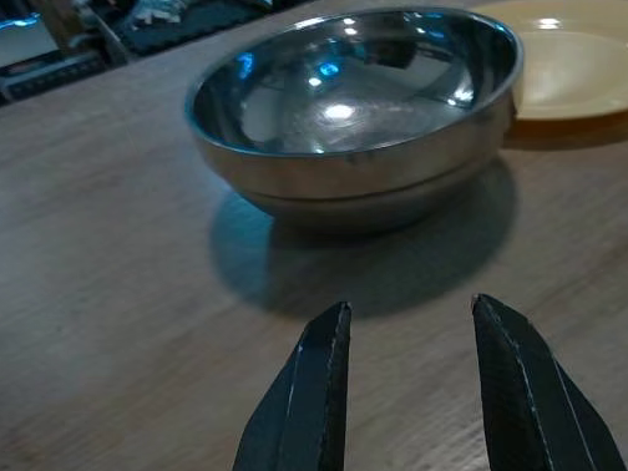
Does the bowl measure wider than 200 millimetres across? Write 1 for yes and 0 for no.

0

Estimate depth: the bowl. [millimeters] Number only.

281

